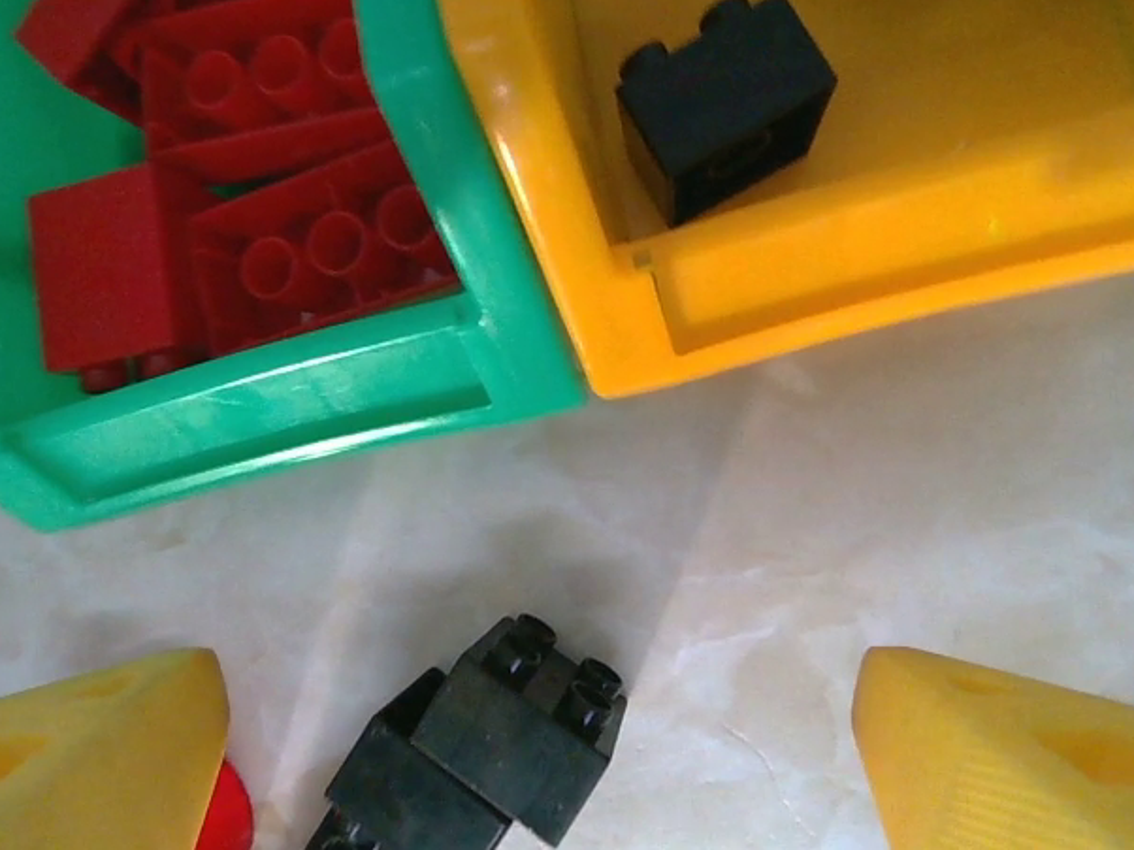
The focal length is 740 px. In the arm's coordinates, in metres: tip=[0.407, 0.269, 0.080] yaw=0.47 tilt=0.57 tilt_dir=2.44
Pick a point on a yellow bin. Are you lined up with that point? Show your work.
Yellow bin: at (971, 172)
Going straight down, the gripper lands at: (616, 592)
Offset right in the image ≈ 0.058 m
Offset up in the image ≈ 0.068 m
Image right, in the arm's axes = (cos(yaw), sin(yaw)) = (cos(0.47), sin(0.47)) = (0.892, 0.453)
Image up, in the arm's axes = (-sin(yaw), cos(yaw)) = (-0.453, 0.892)
Move = offset right × image right + offset up × image up = 0.058 × (0.892, 0.453) + 0.068 × (-0.453, 0.892) = (0.021, 0.087) m
New position = tip + move = (0.407, 0.269) + (0.021, 0.087) = (0.428, 0.356) m
Length of the move = √(0.021² + 0.087²) = 0.089 m
Lined up (within 0.02 m)? 0.089 ≥ 0.02, so no
